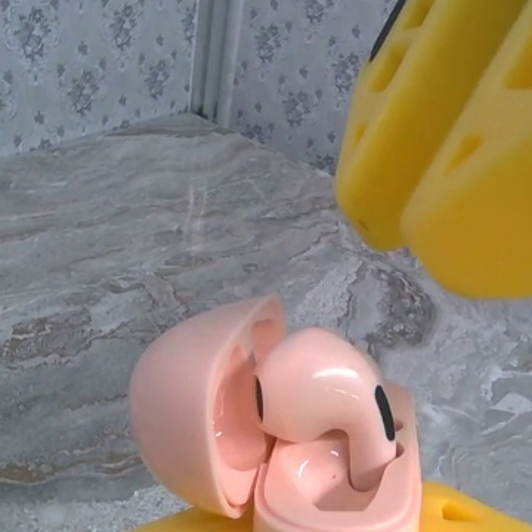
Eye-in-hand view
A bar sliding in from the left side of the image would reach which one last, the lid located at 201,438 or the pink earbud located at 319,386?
the pink earbud
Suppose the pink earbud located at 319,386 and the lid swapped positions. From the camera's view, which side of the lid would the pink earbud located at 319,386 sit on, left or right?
left
